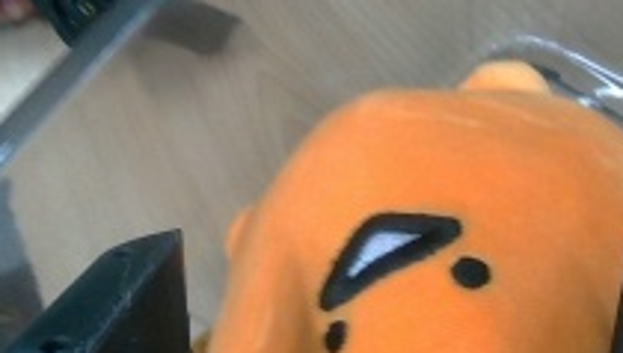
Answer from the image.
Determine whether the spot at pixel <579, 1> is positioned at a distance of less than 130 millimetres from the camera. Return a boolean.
false
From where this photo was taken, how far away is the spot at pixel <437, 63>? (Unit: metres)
about 0.280 metres
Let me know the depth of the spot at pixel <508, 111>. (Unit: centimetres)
about 13.3 centimetres
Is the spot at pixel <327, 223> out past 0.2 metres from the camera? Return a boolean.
false
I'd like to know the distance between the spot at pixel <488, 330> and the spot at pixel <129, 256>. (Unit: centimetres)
about 5.8 centimetres
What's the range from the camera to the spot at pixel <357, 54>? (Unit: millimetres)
about 292 millimetres
